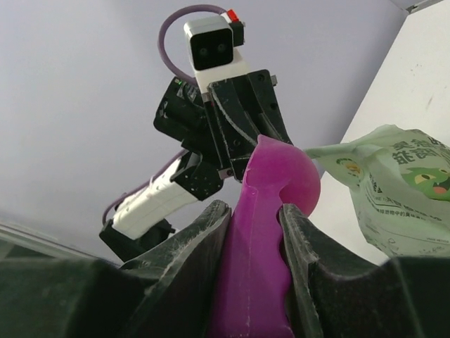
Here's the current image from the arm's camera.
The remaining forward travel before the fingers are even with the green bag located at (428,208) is 6.2 centimeters.
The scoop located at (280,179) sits 2.2 centimeters from the gripper's fingertips.
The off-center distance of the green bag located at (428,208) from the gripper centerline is 15.2 centimeters to the right.
